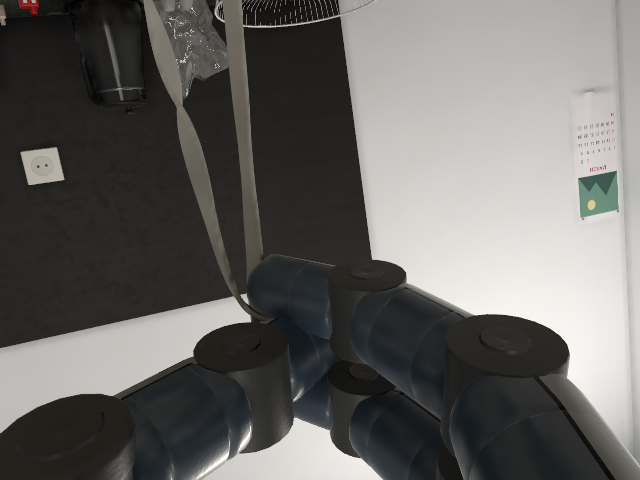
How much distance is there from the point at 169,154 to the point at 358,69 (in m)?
0.609

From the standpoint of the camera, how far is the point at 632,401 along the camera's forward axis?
2059 millimetres

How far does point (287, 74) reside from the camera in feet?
4.821

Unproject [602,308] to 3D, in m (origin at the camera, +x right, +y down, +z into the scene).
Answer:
(1.065, 0.258, 1.954)

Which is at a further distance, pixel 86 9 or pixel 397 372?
pixel 86 9

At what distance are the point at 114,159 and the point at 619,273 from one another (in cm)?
180.6

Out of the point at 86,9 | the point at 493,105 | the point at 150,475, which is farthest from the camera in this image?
the point at 493,105

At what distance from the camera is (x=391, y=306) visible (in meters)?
0.091

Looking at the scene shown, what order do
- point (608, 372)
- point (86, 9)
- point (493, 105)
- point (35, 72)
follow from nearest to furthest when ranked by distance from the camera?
point (86, 9) → point (35, 72) → point (493, 105) → point (608, 372)

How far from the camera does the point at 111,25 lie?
45.12 inches

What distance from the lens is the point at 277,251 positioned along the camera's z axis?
152.6cm

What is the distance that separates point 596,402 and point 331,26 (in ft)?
5.570

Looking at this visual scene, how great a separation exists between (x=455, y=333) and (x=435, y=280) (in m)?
1.682

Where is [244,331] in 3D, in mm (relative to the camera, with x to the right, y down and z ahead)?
(-15, 19, 106)

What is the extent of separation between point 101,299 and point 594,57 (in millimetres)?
1780

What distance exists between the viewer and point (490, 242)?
176.5cm

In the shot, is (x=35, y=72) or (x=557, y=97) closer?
(x=35, y=72)

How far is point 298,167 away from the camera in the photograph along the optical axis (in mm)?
1513

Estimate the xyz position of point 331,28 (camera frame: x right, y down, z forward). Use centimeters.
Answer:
(3.3, -60.9, 149.1)

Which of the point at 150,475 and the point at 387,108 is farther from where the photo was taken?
the point at 387,108

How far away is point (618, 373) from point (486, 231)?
856 mm

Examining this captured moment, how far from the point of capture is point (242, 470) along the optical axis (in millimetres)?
1594

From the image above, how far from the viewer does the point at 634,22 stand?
174.4 centimetres
